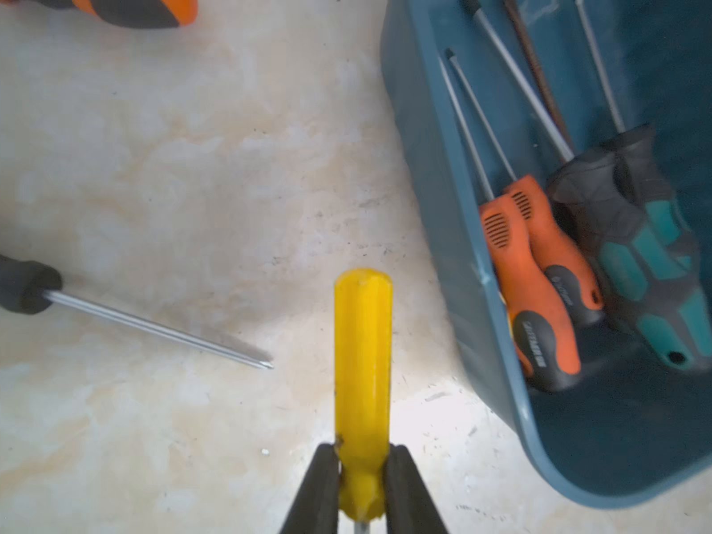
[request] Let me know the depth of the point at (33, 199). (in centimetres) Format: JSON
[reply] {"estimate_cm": 12.9}
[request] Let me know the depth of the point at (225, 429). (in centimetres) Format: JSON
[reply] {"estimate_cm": 14.6}
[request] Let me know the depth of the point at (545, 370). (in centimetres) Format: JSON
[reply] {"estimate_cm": 14.6}
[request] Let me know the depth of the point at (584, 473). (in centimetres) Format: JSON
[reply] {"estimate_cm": 12.6}
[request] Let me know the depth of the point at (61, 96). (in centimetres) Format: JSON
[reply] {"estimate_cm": 13.1}
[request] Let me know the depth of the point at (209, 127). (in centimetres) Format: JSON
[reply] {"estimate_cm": 14.2}
